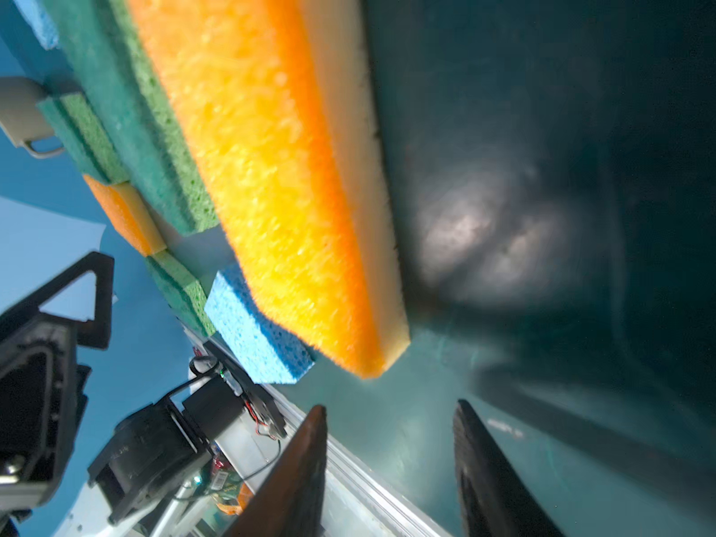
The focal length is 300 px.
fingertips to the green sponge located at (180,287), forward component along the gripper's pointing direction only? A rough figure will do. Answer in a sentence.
In the gripper's forward direction, the gap from the tips to the green sponge located at (180,287) measures 7 in.
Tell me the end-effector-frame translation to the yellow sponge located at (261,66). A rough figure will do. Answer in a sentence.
In the end effector's own frame, reaching the yellow sponge located at (261,66) takes a move of 1 in left, 4 in up and 0 in forward.
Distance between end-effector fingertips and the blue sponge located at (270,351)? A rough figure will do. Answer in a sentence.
Right now, the blue sponge located at (270,351) is 4 in from the gripper tips.
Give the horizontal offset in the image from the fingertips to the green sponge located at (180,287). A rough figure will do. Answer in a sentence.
The side offset from the fingertips to the green sponge located at (180,287) works out to 8 in left.
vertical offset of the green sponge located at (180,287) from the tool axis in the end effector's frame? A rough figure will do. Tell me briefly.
It's 3 in down in the gripper's frame.
